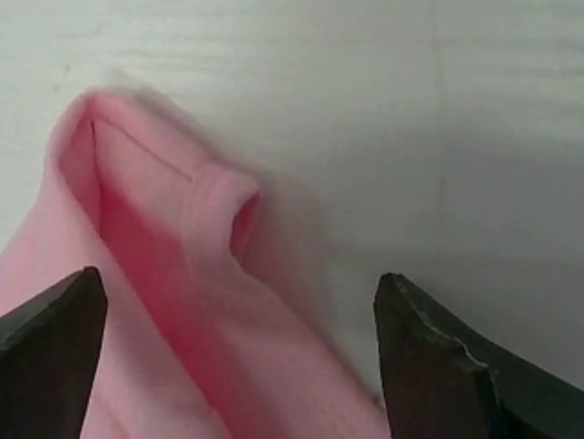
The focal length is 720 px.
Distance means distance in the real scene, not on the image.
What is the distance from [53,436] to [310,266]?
0.213 feet

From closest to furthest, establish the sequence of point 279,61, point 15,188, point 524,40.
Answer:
point 524,40
point 279,61
point 15,188

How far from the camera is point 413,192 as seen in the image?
14.2cm

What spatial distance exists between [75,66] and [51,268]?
52 millimetres

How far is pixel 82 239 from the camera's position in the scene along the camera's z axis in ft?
0.55

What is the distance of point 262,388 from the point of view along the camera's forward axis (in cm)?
16.3

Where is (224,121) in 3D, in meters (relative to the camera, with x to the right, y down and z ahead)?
(-0.015, -0.022, 0.161)

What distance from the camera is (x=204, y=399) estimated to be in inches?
6.63

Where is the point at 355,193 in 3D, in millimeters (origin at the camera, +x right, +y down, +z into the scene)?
(13, -5, 149)

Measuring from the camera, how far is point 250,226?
161 mm

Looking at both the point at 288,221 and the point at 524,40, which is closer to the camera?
the point at 524,40

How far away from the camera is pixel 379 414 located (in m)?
0.16

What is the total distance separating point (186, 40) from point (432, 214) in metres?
0.07

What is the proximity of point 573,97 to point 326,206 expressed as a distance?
54 mm

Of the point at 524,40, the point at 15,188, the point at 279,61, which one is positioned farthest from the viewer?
the point at 15,188

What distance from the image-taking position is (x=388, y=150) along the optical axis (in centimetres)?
14.3

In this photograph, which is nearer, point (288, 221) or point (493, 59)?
point (493, 59)

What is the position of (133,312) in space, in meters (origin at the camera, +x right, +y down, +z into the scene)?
(-0.037, 0.022, 0.166)

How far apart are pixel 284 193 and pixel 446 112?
4.0cm

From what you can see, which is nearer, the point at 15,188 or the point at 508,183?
the point at 508,183

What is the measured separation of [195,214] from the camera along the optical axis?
16.1cm

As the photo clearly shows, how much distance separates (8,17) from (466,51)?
0.405 feet

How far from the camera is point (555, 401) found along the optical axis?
85mm
